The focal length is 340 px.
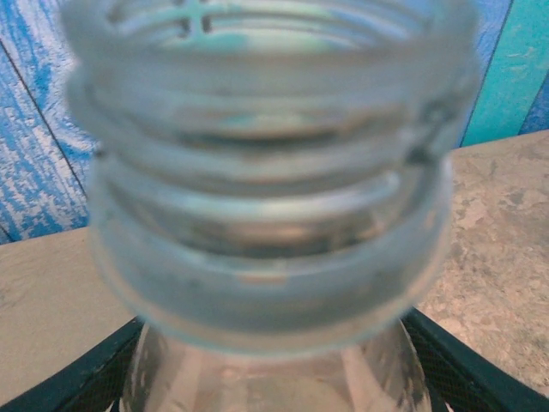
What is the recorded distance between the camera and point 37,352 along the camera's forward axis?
0.875 feet

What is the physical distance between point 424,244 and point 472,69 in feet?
0.726

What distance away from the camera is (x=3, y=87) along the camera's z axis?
0.278 m

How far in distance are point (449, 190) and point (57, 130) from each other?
1.352 ft

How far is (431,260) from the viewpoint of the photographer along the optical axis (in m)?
0.318

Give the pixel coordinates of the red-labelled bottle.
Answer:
(266, 214)

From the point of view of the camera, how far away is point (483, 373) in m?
0.066

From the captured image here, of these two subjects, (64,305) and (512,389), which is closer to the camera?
(512,389)

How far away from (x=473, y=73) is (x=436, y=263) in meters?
0.240

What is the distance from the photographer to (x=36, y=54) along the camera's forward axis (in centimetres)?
26.9

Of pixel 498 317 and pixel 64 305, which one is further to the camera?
pixel 64 305

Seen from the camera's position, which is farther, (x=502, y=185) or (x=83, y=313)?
(x=502, y=185)

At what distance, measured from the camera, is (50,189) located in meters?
0.347

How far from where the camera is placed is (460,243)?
1.065ft

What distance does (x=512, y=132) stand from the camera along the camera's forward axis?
1.543ft

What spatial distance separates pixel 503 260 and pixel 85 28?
0.415m

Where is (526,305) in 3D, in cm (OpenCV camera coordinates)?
(20.8, 8.3, 27.6)

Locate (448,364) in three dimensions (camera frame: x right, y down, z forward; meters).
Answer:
(0.038, 0.034, 0.072)
